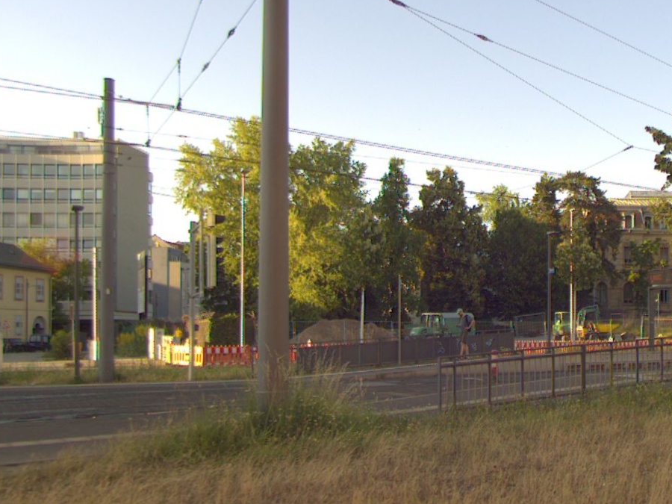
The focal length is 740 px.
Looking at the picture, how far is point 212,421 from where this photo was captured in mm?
8534

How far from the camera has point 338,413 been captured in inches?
365

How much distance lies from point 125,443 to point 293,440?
1.76 m

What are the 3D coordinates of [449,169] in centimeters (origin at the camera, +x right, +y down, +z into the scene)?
(1220, -852, 7842)

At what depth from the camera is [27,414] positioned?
40.7 ft

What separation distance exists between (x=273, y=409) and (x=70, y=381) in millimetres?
11867

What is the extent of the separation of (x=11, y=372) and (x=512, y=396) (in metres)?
15.7

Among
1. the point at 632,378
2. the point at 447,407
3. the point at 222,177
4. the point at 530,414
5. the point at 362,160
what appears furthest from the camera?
the point at 362,160

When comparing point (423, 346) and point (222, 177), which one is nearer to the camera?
point (423, 346)

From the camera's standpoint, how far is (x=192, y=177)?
7175 centimetres

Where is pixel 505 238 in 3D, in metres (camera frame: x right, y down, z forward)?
(17.69, -1.43, 75.29)

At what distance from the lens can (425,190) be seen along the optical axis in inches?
3052

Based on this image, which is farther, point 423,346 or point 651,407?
point 423,346

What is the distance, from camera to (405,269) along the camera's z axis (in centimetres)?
7175

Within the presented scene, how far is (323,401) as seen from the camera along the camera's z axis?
9340 mm

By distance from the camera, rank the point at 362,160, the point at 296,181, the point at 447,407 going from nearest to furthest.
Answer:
the point at 447,407
the point at 296,181
the point at 362,160

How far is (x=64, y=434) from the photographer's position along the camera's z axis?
982cm

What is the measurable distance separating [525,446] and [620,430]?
156cm

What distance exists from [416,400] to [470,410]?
1895 mm

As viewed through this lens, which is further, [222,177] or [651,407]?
[222,177]

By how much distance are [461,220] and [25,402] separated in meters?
65.4

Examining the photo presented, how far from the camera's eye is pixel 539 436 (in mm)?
8862

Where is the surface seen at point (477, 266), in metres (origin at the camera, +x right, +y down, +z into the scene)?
(14.40, 1.27, 73.66)
